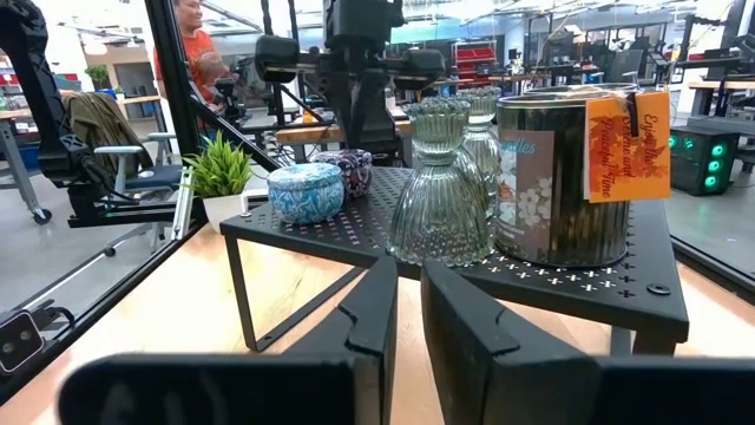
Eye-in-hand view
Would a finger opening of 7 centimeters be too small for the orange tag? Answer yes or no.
no
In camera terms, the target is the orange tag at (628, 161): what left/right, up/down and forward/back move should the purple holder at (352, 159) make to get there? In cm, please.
right: 14.3 centimeters; down: 2.4 centimeters; back: 16.6 centimeters
